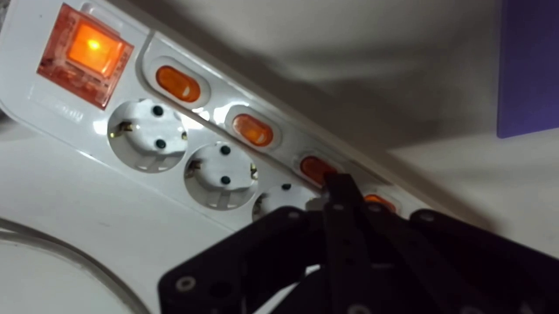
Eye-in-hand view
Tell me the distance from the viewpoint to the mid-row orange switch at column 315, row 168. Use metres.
Roughly 0.176 m

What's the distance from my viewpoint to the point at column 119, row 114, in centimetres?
Roughly 16.6 cm

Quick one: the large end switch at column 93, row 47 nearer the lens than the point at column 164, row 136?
Yes

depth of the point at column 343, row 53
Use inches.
Roughly 7.3 in

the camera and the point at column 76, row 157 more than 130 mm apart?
Yes

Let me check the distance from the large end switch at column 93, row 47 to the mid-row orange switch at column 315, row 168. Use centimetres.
Roughly 12.4 cm

